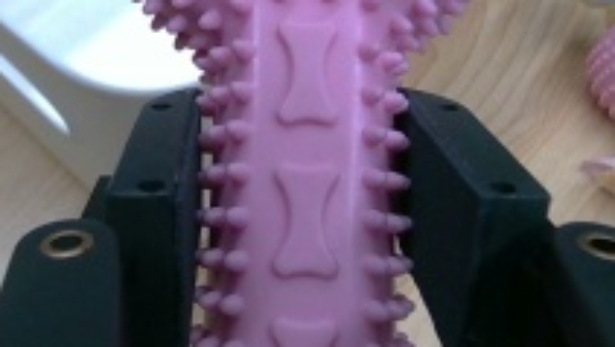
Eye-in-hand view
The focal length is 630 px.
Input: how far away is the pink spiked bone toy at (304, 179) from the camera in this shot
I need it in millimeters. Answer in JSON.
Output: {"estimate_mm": 76}
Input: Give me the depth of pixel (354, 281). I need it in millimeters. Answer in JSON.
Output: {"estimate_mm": 75}
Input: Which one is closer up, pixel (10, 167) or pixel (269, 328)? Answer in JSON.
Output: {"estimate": "pixel (269, 328)"}
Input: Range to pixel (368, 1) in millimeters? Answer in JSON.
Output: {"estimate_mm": 81}
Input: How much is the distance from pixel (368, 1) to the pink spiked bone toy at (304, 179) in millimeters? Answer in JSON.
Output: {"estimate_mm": 25}
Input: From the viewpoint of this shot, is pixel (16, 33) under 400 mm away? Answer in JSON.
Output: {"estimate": true}
